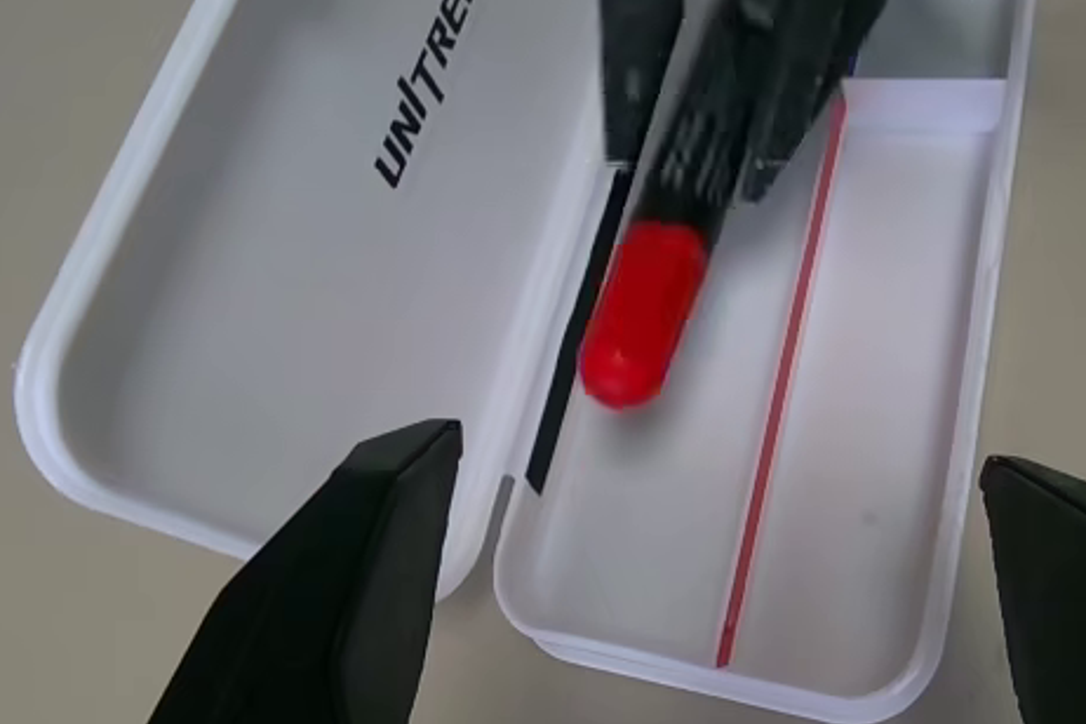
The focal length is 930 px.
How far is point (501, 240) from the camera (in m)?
0.200
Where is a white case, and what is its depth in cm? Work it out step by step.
Location: (262, 304)
Edges: (101, 191), (994, 312)
Size in the image = √((994 − 101)² + (312 − 191)²) = 901 px
Physical size ≈ 15.8 cm
Depth = focal length × physical size / size in the image = 930 × 15.8 / 901 = 16.3 cm
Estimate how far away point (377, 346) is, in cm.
17.3
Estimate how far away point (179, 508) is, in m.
0.140
